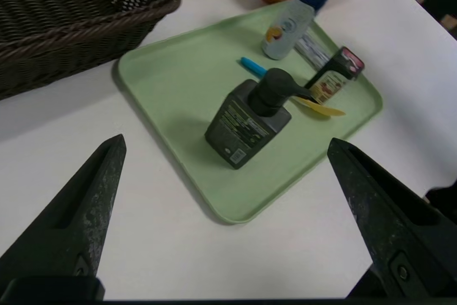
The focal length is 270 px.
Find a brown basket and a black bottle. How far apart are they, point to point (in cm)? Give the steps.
Brown basket: pixel (16, 43), depth ≈ 22.9 cm
Black bottle: pixel (253, 117), depth ≈ 26.2 cm
Gap across the image ≈ 21.4 cm
Depth gap = 26.2 - 22.9 = 3.3 cm
Distance = √(gap across the image² + depth gap²) = √(21.4² + 3.3²) = 21.7 cm
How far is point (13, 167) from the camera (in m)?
0.282
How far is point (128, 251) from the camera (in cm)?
27.9
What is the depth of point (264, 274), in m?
0.307
